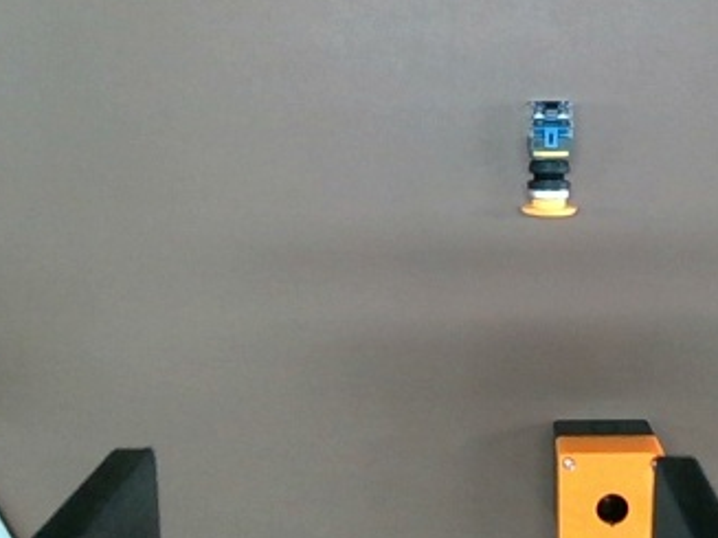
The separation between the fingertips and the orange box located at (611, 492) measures 45.0 centimetres.
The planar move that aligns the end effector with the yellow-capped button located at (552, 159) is 7.2 centimetres to the right and 1.7 centimetres up.
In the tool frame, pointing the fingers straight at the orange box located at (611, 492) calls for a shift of 11.0 centimetres to the right and 20.5 centimetres down.
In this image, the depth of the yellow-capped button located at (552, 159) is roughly 58.5 centimetres.
